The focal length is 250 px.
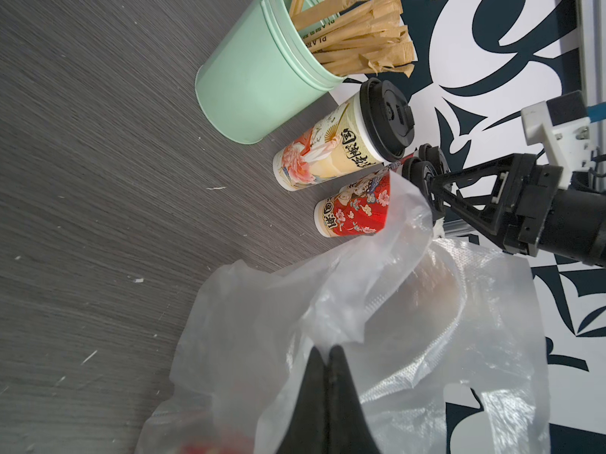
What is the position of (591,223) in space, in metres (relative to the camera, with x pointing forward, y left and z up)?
(0.188, -0.234, 0.003)

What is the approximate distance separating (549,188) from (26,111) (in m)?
0.409

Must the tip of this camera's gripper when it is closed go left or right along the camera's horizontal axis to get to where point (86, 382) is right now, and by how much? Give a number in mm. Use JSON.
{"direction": "left", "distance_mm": 161}

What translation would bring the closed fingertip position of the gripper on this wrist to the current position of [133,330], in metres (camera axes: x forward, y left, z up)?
(0.126, 0.145, -0.031)

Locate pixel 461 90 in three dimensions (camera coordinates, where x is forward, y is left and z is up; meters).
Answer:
(0.488, -0.325, 0.263)

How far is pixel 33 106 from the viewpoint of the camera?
20.2 cm

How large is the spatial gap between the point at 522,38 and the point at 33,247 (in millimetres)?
674

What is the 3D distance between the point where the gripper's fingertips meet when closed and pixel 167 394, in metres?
0.203

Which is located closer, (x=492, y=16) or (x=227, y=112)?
(x=227, y=112)

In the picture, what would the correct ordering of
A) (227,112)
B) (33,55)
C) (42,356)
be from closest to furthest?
(42,356), (33,55), (227,112)

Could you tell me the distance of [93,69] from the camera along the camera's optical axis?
232mm

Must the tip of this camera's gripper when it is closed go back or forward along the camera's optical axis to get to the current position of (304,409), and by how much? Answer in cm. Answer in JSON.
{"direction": "back", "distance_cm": 2.9}

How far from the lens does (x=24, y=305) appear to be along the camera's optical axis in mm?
183

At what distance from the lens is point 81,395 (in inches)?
7.68

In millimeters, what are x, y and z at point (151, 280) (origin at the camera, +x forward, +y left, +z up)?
(237, 132, -44)

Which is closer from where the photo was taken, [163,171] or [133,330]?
[133,330]

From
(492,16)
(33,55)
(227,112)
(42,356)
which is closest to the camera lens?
(42,356)

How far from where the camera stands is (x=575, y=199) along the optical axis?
0.198m

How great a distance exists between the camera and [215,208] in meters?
0.294

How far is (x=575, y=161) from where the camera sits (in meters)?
0.223

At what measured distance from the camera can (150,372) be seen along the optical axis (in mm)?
226

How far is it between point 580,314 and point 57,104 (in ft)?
3.128

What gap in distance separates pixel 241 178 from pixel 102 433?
0.801 feet

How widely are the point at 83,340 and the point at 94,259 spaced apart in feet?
0.180

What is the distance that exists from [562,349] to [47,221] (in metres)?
0.901

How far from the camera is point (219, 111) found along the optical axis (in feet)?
0.946

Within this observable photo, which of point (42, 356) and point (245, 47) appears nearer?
point (42, 356)
